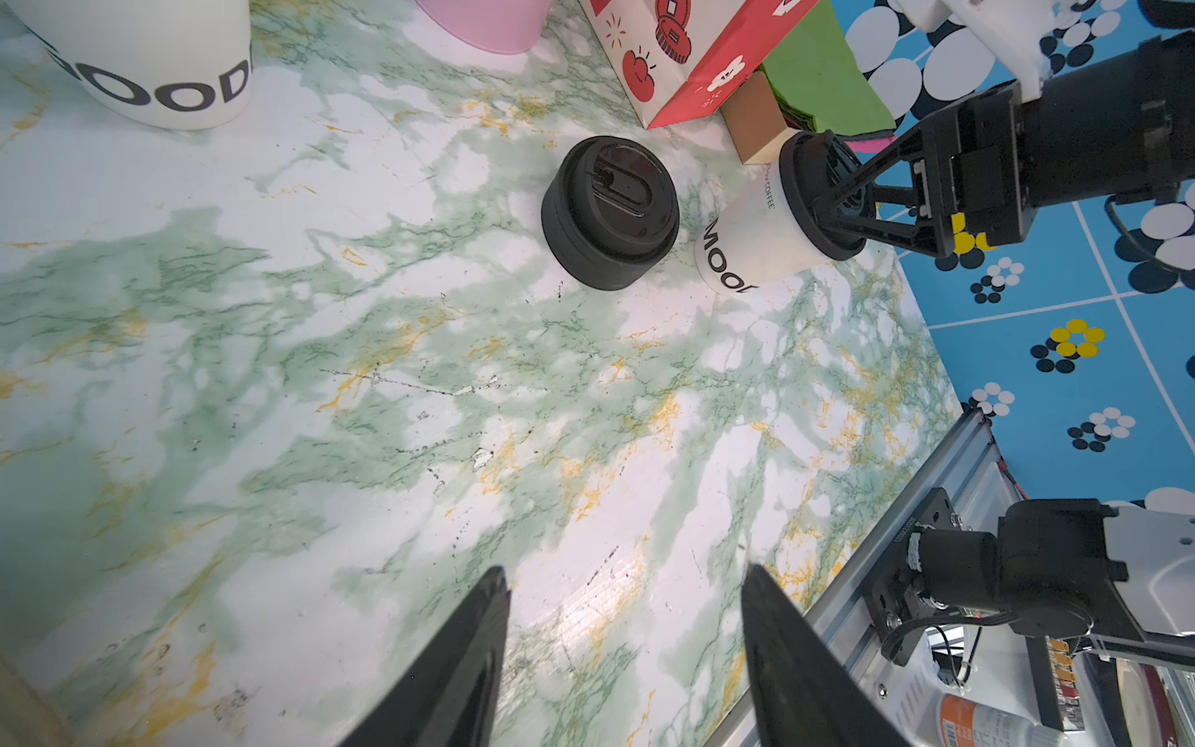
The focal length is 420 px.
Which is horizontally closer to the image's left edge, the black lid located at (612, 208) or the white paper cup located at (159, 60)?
the white paper cup

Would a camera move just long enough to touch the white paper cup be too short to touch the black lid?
yes

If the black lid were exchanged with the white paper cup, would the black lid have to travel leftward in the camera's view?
yes

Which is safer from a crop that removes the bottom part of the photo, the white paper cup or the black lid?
the white paper cup

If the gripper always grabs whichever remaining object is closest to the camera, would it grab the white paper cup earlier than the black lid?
yes

